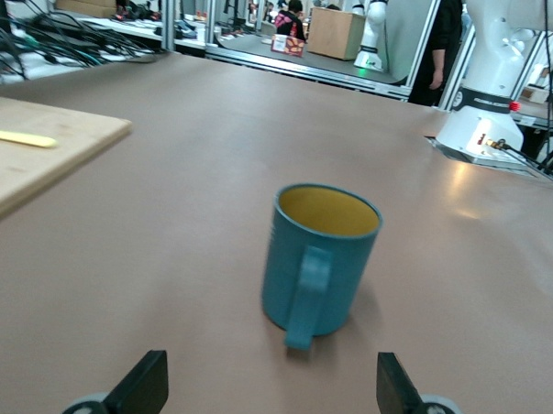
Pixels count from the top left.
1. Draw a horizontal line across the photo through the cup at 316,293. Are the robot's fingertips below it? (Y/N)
Y.
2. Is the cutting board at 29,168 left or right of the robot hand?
For the cutting board at 29,168, it's left.
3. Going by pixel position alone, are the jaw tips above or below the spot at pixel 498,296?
The jaw tips appear below the spot at pixel 498,296 in the shot.
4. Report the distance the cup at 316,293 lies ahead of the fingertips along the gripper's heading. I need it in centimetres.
I'd say 5.7cm.
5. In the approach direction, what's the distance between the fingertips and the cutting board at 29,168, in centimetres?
Around 22.7cm forward.
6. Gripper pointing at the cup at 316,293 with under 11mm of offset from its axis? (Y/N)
N
